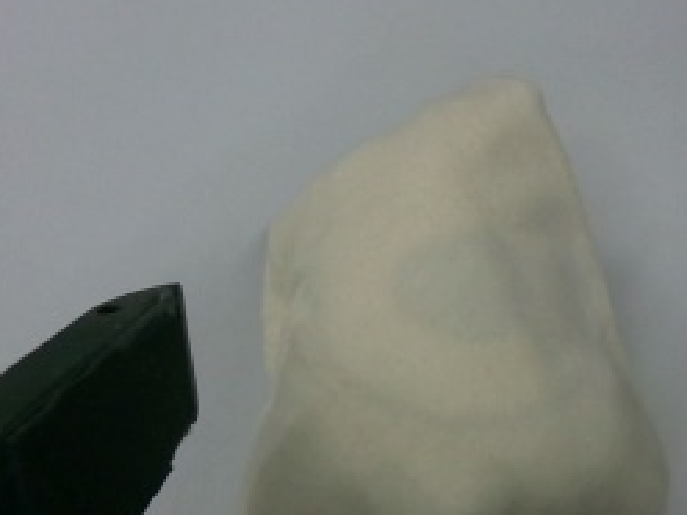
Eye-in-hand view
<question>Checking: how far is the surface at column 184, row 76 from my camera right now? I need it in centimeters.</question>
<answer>22.3 cm</answer>
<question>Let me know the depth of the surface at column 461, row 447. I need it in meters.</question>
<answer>0.088 m</answer>
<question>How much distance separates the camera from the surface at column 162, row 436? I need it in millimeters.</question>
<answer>84 mm</answer>
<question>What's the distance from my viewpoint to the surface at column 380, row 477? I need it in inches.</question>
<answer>3.6 in</answer>
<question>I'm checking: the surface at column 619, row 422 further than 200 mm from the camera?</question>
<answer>no</answer>
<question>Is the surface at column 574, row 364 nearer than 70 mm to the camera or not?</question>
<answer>no</answer>
